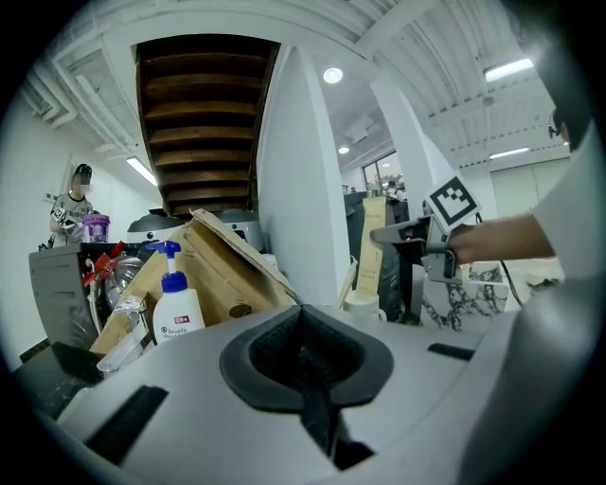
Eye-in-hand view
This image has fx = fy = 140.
depth from camera for the point at (344, 222)
Give it in m. Answer: 0.658 m.
How far back from the lens is the white pillar at (294, 180) (m)? Answer: 0.942 m.
Please report the distance between the lens and the white cup at (362, 306). Give it in m. Answer: 0.265 m.
whats closer to the camera the point at (204, 134) or the point at (331, 116) Answer: The point at (204, 134).
